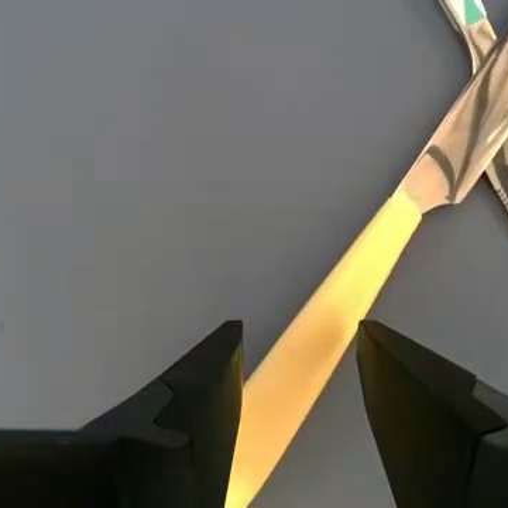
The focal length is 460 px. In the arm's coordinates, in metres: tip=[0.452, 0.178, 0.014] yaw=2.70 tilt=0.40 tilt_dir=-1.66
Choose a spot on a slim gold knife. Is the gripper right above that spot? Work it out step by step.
Slim gold knife: pixel (288, 380)
Where the gripper would land: (300, 335)
Gap right in the picture: about -0.002 m
Gap up in the picture: about -0.011 m
Picture right, in the arm's axes = (cos(yaw), sin(yaw)) = (cos(2.70), sin(2.70)) = (-0.904, 0.427)
Picture up, in the arm's axes = (-sin(yaw), cos(yaw)) = (-0.427, -0.904)
Move = gap right * picture right + gap up * picture up = -0.002 * (-0.904, 0.427) + (-0.011) * (-0.427, -0.904) = (0.007, 0.009) m
Target = tip + move = (0.452, 0.178) + (0.007, 0.009) = (0.459, 0.187) m
Length of the move = sqrt(0.007^2 + 0.009^2) = 0.011 m
Lined up (within 0.02 m)? 0.011 < 0.02, so yes
